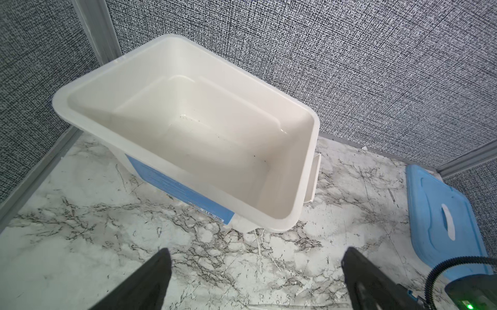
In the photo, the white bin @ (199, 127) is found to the left of the gripper.
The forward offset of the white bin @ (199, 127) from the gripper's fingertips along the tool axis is 376 mm.
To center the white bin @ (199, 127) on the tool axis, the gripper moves 141 mm to the left and 45 mm down.
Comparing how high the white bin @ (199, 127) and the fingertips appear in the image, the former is higher.
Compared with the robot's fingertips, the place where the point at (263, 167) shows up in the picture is higher.
